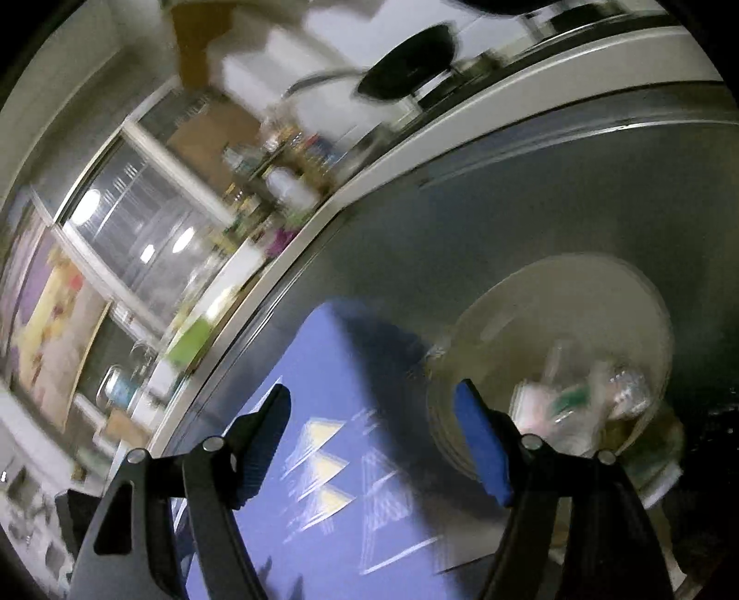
Operator: is the point at column 200, row 210 further away than 200 cm from cam
Robot: no
Operator: What distance is the point at column 607, row 214 from the camera at (cm)?
Robot: 21.7
Operator: Please determine how far apart the point at column 246, row 246 and the point at column 184, row 169 are. [cm]
Robot: 58.2
